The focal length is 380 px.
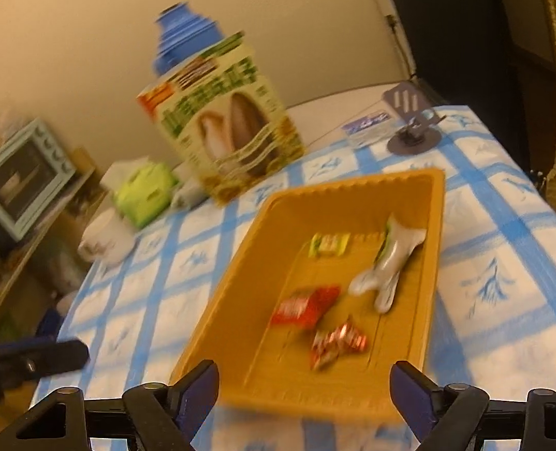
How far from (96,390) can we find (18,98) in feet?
4.472

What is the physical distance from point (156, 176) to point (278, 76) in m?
0.666

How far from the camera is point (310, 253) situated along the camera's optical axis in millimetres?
451

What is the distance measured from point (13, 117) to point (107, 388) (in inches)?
51.49

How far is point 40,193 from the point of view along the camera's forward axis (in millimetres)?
1260

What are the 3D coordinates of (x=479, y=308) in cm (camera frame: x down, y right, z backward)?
(7.0, 17.7, -30.3)

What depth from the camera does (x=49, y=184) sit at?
1.308m

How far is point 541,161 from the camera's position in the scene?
4.888 feet

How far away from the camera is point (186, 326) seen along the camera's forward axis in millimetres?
471

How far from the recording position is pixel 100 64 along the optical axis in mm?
1224

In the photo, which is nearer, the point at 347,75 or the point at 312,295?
the point at 312,295

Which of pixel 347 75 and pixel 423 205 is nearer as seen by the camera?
pixel 423 205

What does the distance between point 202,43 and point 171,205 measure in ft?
1.107

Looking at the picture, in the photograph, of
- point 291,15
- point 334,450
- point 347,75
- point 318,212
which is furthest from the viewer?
point 347,75

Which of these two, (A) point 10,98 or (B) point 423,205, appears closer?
(B) point 423,205

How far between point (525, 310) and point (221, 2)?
1220 millimetres

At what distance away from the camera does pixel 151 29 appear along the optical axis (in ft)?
3.798

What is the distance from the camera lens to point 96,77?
1.251 meters

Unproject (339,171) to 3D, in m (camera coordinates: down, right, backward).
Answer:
(-0.084, 0.094, -0.592)

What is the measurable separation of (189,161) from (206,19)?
0.954ft

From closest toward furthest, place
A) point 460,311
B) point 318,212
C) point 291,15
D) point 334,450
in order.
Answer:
point 334,450
point 460,311
point 318,212
point 291,15

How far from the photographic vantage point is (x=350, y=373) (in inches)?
12.36

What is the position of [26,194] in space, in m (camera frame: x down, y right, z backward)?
(-0.141, -0.918, -1.201)
